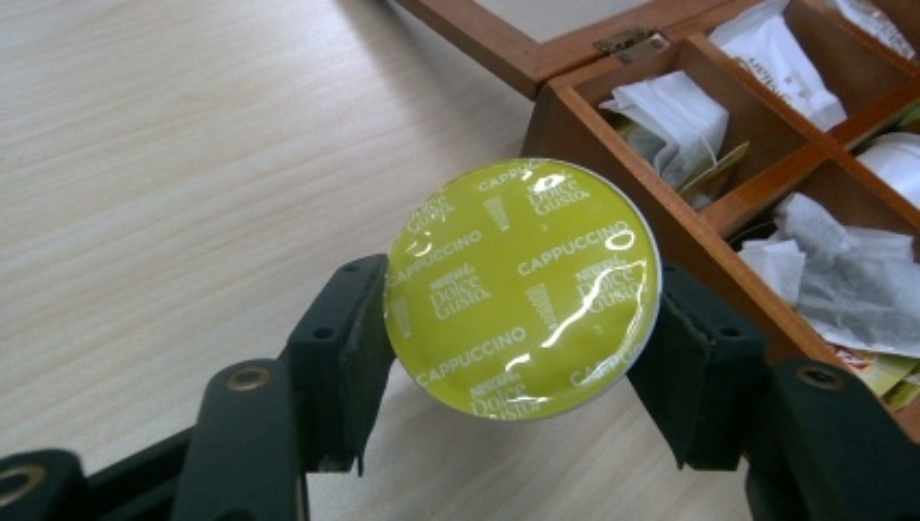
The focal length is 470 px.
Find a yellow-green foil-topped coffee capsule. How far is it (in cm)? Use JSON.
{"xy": [521, 294], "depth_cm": 8.2}
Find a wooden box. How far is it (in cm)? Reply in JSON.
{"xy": [799, 159], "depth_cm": 14.4}
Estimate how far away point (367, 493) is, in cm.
13.6
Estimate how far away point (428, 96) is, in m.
0.21
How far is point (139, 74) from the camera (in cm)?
20.1
